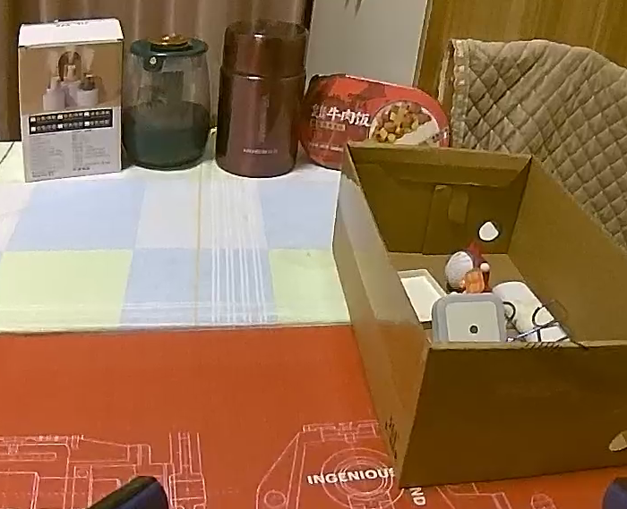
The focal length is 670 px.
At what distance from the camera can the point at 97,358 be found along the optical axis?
21.72 inches

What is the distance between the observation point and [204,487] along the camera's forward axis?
443 millimetres

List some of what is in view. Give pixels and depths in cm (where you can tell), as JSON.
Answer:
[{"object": "white carton", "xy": [72, 97], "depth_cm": 78.4}, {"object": "green glass jar", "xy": [168, 103]}, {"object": "red printed sheet", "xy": [64, 432], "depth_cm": 47.3}, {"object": "open cardboard box", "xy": [546, 415], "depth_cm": 43.2}, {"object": "brown flask", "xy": [262, 97], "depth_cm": 83.7}, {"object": "red food pack", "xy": [377, 124], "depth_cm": 89.3}]

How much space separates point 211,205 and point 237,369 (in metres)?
0.298

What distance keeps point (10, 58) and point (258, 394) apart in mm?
1397

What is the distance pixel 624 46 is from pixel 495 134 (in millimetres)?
306

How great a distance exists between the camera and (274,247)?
0.733m

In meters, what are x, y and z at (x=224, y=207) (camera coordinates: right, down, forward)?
(-0.108, -0.058, 0.803)

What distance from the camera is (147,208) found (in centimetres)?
78.6

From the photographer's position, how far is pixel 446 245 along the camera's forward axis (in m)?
0.743

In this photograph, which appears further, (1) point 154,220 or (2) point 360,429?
(1) point 154,220

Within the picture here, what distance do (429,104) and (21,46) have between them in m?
0.527

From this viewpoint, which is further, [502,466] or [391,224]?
[391,224]

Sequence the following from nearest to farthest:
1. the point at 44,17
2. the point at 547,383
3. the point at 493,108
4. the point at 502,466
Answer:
the point at 547,383, the point at 502,466, the point at 493,108, the point at 44,17

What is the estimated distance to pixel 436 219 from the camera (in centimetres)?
72.4

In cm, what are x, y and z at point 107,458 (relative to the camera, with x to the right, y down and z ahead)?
(-15.2, 14.4, 45.6)

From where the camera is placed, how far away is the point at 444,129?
0.873 m

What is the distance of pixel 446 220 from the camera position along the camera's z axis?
72.6 centimetres
